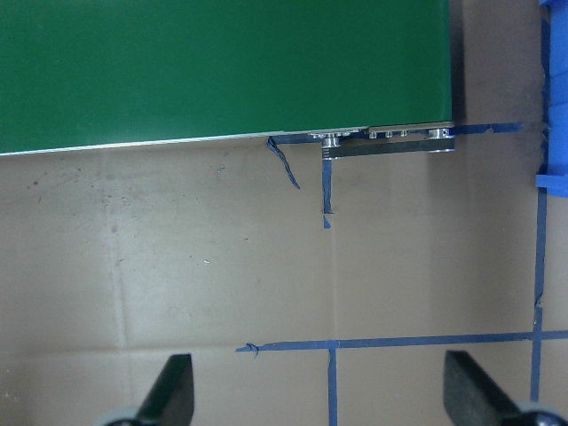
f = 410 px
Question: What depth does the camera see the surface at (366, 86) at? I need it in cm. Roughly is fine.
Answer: 38cm

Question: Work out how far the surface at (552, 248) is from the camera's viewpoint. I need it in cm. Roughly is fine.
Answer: 46cm

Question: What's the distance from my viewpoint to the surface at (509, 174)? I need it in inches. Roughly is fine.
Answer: 18in

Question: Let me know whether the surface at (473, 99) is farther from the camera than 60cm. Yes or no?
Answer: no

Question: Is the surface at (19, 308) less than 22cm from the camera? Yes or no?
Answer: no

